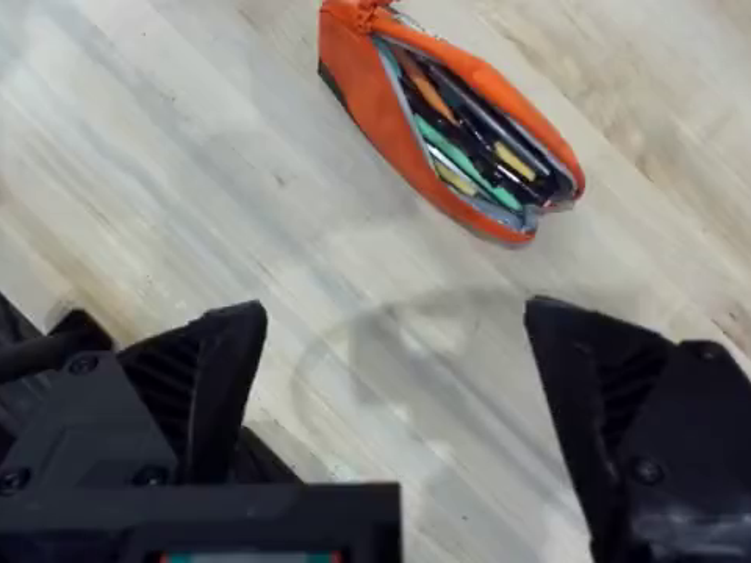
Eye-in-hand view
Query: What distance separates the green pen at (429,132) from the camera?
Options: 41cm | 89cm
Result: 41cm
